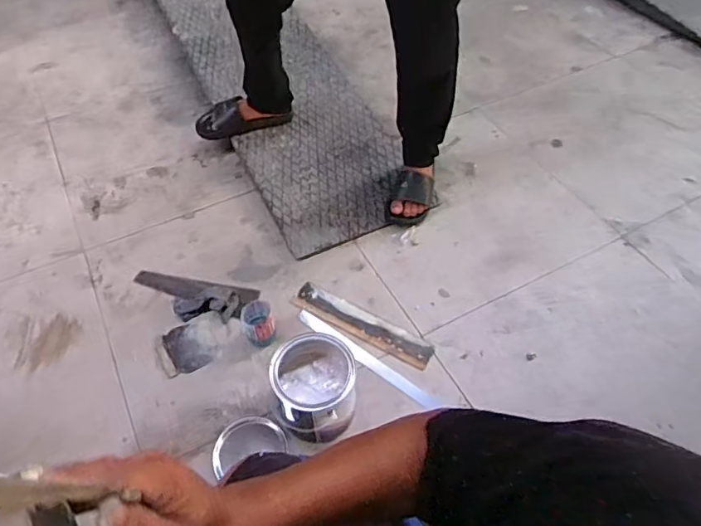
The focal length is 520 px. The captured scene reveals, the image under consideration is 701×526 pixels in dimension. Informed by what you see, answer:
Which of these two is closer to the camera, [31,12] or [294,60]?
[294,60]

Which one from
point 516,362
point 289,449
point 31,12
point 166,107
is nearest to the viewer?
point 289,449

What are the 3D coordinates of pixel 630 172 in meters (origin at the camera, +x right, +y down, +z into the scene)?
(0.725, -0.235, 1.349)

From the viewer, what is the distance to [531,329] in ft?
3.59

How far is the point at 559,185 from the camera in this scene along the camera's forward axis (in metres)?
1.31

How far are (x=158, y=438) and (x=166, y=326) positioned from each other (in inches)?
9.69

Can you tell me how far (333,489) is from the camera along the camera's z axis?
406mm

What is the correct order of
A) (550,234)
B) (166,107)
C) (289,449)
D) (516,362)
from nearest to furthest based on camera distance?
(289,449), (516,362), (550,234), (166,107)

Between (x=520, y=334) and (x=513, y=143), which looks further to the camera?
(x=513, y=143)

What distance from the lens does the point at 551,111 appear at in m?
1.53

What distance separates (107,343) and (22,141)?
0.78 metres

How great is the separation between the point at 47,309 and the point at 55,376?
0.588ft

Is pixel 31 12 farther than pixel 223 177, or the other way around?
pixel 31 12

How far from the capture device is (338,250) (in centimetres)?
122.5

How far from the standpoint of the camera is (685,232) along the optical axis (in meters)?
1.24

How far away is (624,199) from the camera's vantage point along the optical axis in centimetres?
135.7

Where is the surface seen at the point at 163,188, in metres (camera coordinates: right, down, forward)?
(-0.488, -0.194, 1.354)

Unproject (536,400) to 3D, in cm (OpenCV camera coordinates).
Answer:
(35.8, 26.5, 100.4)

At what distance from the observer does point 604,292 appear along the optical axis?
1.15 m

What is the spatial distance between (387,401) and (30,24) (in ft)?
6.22

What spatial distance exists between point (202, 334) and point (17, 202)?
0.67 meters

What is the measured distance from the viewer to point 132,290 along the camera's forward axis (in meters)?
1.16

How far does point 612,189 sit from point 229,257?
1.00m
